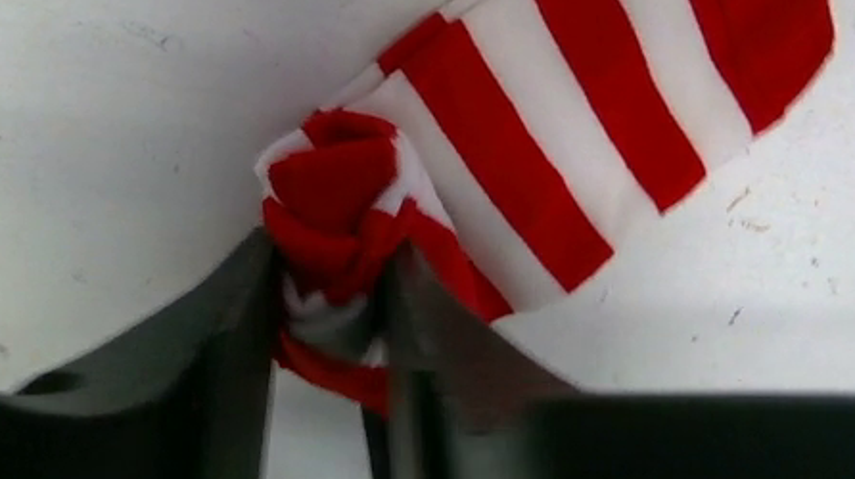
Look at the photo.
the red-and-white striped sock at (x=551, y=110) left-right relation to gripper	right
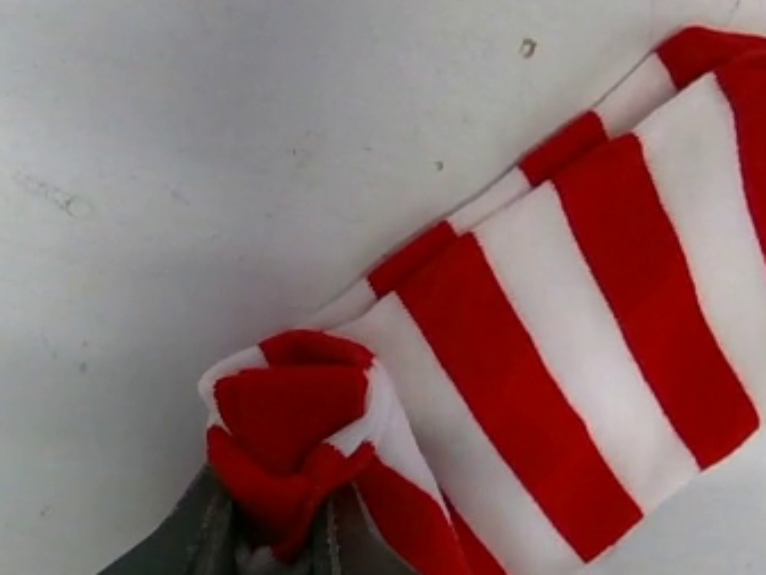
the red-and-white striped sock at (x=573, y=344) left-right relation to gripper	right
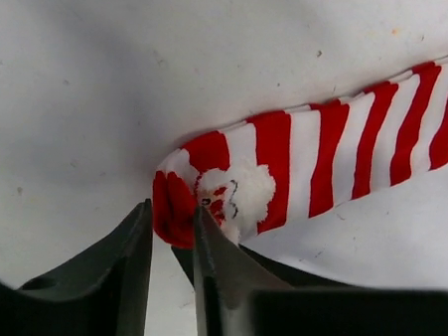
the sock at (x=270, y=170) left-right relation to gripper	right
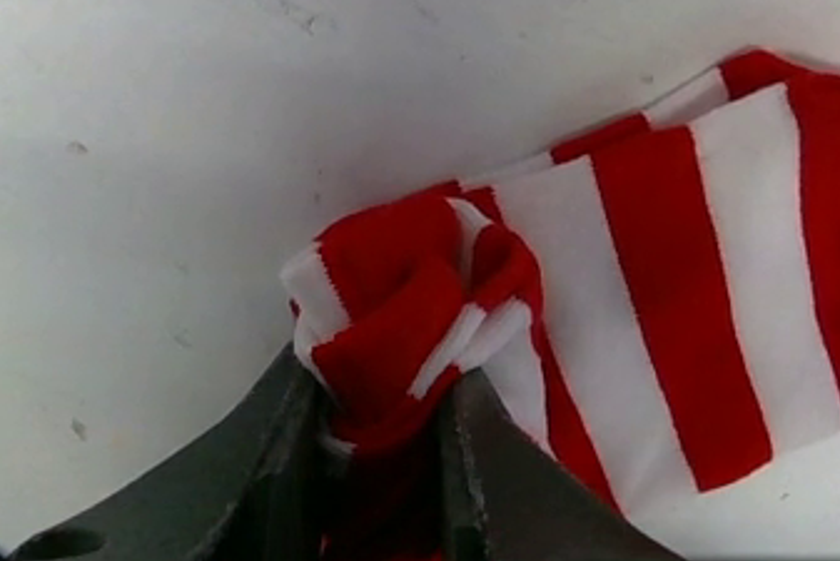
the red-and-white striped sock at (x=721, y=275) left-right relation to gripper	right
